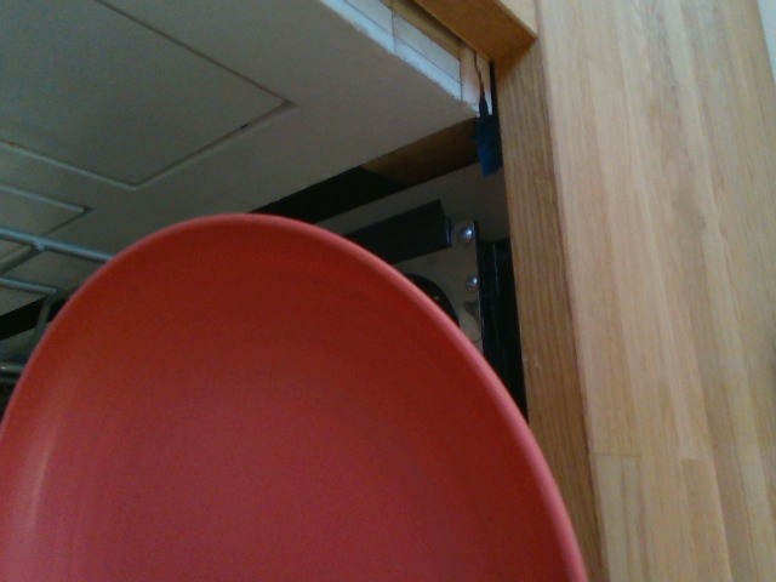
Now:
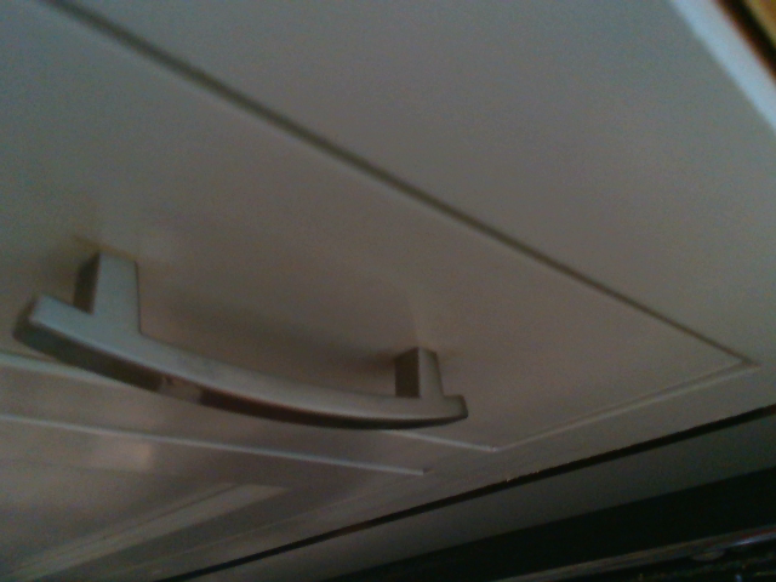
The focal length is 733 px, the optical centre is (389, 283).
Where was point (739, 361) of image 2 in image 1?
[277, 105]
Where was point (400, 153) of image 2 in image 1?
out of view
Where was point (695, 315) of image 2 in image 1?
[187, 36]
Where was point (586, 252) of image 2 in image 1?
out of view
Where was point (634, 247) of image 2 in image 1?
out of view
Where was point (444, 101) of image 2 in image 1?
out of view
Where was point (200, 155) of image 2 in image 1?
out of view
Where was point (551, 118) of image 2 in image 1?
out of view
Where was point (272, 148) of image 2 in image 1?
out of view
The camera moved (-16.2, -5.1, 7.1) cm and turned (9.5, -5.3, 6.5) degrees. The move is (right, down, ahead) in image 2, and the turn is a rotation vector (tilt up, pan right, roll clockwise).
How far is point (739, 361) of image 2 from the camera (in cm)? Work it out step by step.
In image 1: (277, 105)
Lens distortion: small
With the camera's turn undone = (277, 105) rotated by (-9.5, 5.3, -6.5) degrees = (336, 240)
Disparity in x = 336 − 739 = -403 px
Pixels from centre = 336 − 389 = -53 px
Depth = (focal length × move right − pixels from centre × move ahead) ÷ disparity = (733 × (-16.2) − (-53) × 7.1) ÷ (-403) = (-11874.6 − (-376.3)) ÷ (-403) = -11498.3 ÷ (-403) = 28.5 cm
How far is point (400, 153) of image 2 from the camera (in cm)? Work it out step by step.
In image 1: out of view, so can't triangulate
Depth by eye ≈ 15.6 cm
